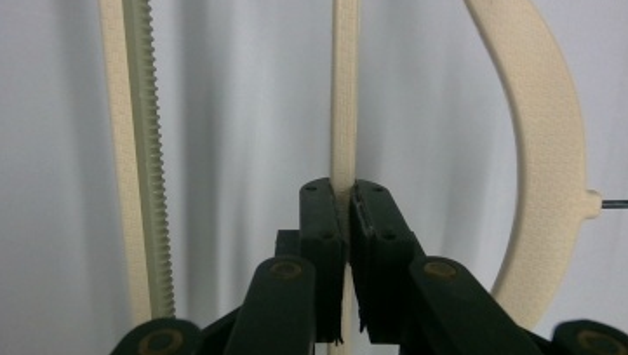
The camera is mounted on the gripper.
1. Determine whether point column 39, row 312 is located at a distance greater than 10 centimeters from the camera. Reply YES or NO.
YES
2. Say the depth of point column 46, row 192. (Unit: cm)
Roughly 13.4 centimeters.
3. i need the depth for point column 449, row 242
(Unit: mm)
Close to 176 millimeters.
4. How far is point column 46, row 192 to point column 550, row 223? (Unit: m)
They're about 0.158 meters apart.
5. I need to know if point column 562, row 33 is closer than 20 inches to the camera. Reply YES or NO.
YES
